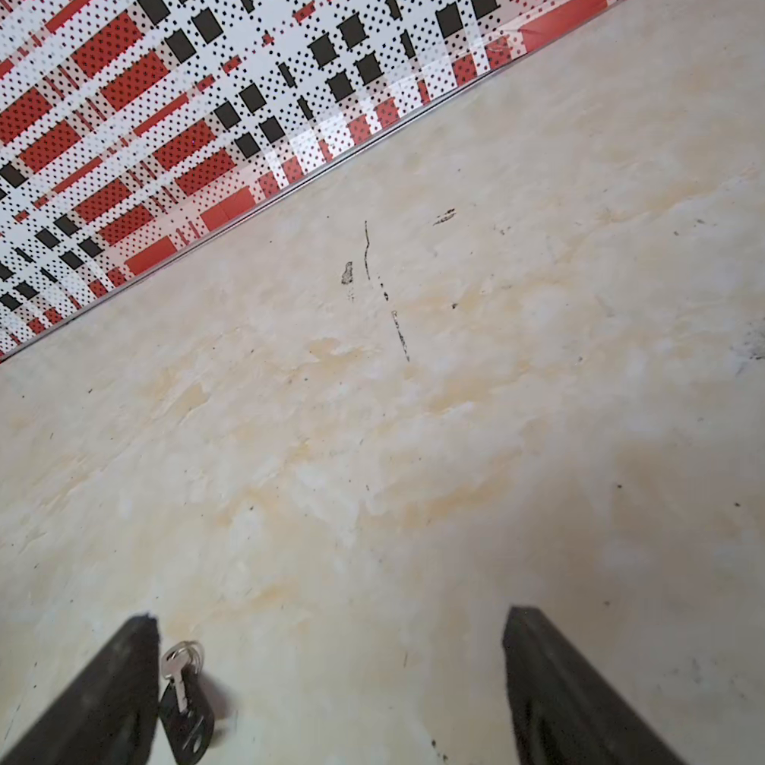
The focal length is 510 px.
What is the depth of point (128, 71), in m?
0.470
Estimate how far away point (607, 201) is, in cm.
28.1
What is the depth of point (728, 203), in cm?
24.2
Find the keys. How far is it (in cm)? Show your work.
Pixel: (184, 706)
Endpoints: (173, 646), (196, 764)
Size in pixels = √((196 - 173)² + (764 - 646)²) = 120 px
Actual size ≈ 5.4 cm
Distance = focal length · actual size / size in pixels = 510 · 5.4 / 120 = 22.9 cm
